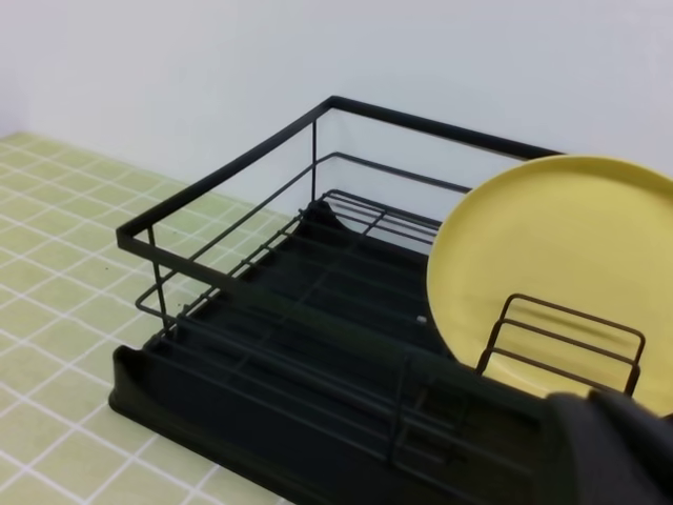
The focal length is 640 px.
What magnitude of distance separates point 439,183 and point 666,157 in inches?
7.16

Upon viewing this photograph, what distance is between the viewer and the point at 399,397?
0.33m

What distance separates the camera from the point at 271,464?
0.40 m

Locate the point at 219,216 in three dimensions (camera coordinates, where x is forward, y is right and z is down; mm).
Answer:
(655, -108, -56)

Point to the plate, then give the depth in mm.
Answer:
(547, 242), 428 mm

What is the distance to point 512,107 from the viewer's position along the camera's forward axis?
521mm

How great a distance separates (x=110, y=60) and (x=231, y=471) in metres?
0.47

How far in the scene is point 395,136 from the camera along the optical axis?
58.3cm

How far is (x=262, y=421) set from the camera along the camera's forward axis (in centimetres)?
42.4

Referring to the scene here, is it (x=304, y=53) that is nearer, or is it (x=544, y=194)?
(x=544, y=194)

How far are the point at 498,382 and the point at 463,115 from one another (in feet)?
0.97

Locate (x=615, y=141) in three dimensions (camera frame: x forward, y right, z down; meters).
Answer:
(0.500, 0.225, -0.101)

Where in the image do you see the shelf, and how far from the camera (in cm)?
[211, 395], 43.9 cm

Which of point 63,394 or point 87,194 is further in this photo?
point 87,194

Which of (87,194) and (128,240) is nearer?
(128,240)

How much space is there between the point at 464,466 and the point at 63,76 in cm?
59.3

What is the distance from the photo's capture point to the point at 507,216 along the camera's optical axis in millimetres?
436

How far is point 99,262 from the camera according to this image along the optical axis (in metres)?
0.57

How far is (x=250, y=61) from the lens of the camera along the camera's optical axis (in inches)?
23.76
